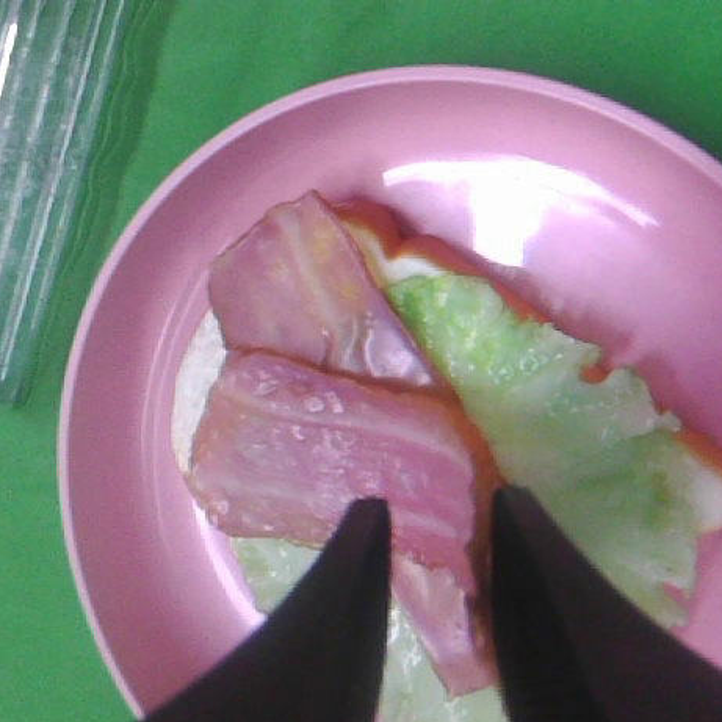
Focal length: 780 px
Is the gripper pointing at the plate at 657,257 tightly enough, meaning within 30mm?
No
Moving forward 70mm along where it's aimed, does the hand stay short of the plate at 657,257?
Yes
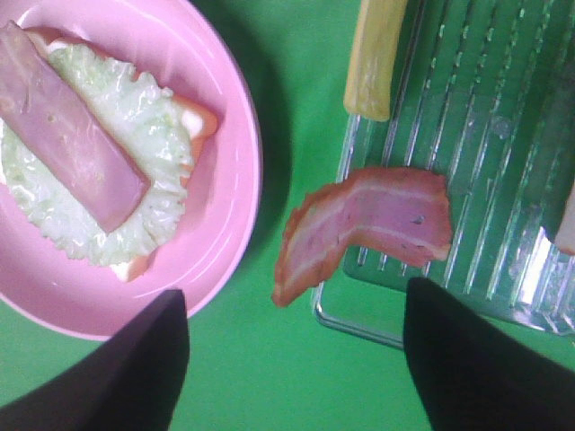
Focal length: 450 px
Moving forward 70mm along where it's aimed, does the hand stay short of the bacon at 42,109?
Yes
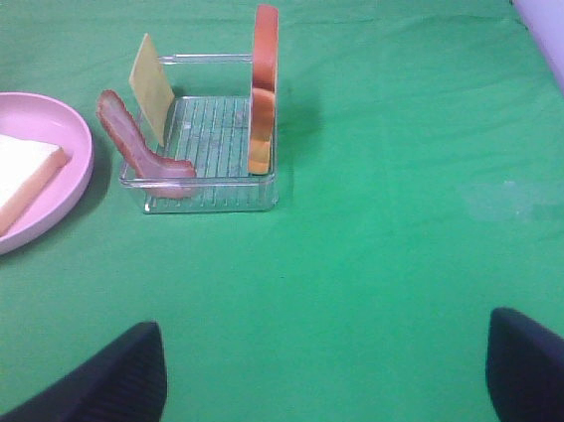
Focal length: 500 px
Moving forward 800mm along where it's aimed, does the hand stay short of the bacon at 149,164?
No
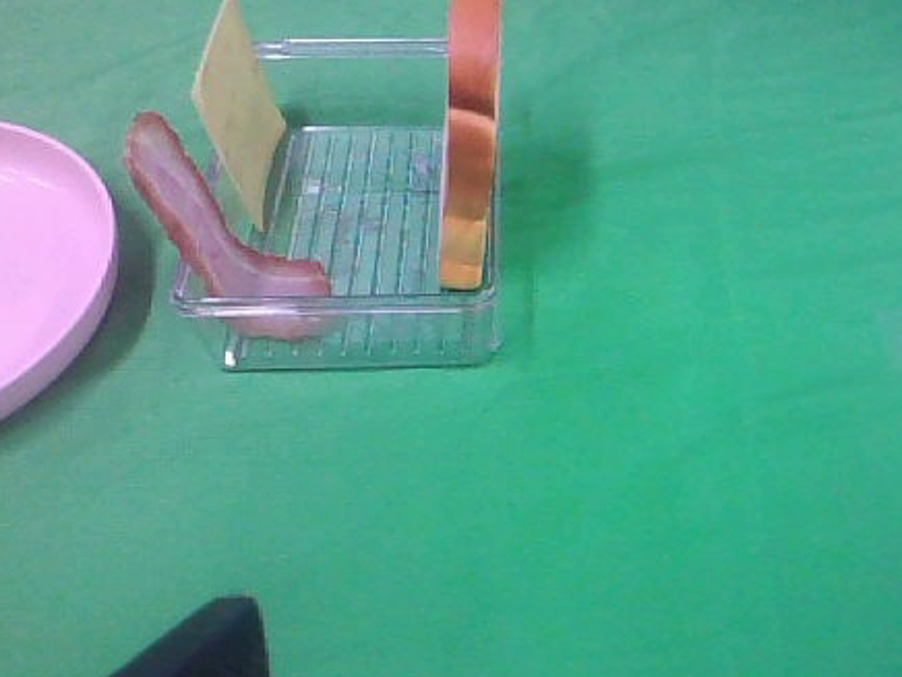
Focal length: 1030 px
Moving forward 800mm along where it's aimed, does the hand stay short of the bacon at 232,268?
No
